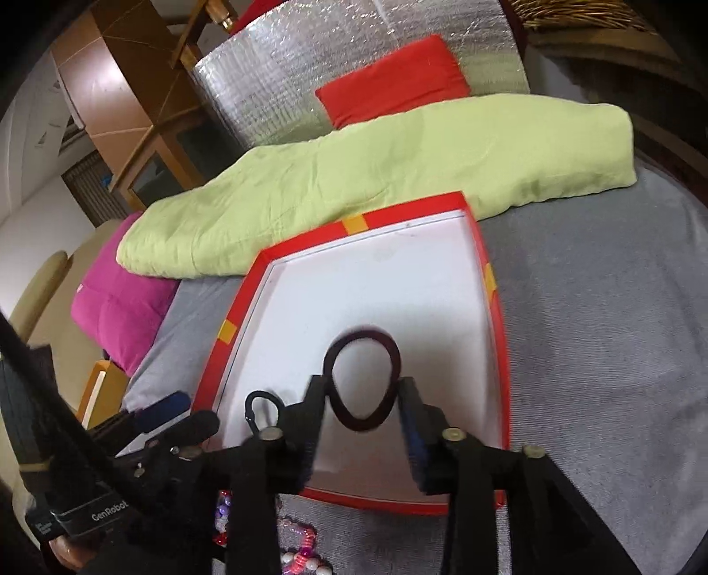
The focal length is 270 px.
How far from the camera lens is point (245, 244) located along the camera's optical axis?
335 mm

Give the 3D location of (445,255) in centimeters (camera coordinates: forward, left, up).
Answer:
(23.0, -7.8, 5.0)

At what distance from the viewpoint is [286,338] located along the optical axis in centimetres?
25.6

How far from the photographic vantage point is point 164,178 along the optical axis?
696 mm

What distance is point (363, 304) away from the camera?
9.31 inches

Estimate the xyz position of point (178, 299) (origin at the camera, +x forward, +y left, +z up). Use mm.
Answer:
(456, 359, 25)

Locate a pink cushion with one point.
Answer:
[116, 301]

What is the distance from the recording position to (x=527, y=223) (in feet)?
0.74

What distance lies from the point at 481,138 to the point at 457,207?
0.318 ft

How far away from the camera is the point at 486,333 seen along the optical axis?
16.9 centimetres

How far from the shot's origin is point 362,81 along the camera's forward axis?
544mm

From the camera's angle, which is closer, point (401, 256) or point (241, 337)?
point (401, 256)

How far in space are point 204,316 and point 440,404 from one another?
362 millimetres

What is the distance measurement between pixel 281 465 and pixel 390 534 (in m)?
0.10

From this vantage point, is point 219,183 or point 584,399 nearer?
point 584,399

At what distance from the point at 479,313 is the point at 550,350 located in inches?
2.32

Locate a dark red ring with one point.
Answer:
[363,380]

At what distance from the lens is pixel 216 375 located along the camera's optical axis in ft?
0.83

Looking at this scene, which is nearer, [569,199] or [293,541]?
[293,541]
